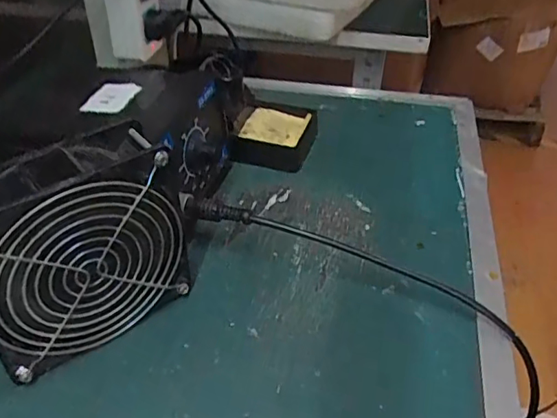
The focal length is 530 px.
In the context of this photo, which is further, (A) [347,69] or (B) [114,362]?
(A) [347,69]

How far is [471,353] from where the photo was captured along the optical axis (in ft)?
1.07

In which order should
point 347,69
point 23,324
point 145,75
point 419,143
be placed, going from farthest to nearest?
point 347,69
point 145,75
point 419,143
point 23,324

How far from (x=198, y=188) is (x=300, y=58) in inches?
16.04

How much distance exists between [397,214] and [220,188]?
14.5cm

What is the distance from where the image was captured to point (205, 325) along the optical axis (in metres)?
0.33

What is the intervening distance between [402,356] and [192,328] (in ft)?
0.43

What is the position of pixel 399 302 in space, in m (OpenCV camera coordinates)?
(0.080, 0.062, 0.353)

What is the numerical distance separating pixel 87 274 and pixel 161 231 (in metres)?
0.05

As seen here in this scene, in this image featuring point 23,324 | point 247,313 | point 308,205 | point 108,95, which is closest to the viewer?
point 23,324

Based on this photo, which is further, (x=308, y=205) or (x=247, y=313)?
(x=308, y=205)

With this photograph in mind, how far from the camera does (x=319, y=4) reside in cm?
63.6

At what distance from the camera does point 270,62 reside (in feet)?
2.55

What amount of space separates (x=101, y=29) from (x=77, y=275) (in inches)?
13.29

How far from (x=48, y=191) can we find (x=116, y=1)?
1.046 ft

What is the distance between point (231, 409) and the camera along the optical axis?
29.3cm

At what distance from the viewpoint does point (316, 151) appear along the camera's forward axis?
18.64 inches

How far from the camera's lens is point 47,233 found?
0.26m

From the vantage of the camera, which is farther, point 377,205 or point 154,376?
point 377,205

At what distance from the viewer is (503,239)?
1622 mm

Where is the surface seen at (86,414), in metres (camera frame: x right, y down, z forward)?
(-0.107, 0.114, 0.290)

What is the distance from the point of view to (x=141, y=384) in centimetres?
30.5

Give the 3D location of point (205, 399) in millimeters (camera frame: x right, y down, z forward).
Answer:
(-42, 108, 298)
